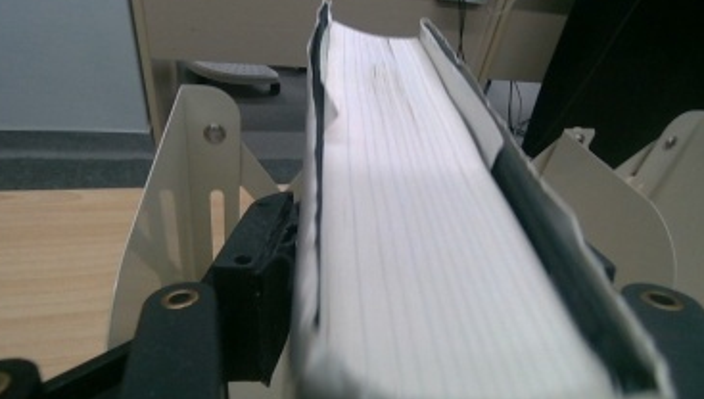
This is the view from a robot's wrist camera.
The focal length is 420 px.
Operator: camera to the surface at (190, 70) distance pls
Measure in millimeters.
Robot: 1790 mm
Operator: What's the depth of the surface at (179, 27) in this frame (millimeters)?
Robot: 1259 mm
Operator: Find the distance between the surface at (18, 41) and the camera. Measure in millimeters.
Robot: 1151 mm
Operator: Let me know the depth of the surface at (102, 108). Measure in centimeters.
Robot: 132.2 cm
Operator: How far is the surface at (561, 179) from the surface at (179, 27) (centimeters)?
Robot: 130.9 cm
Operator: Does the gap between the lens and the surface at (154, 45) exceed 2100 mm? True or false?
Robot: false
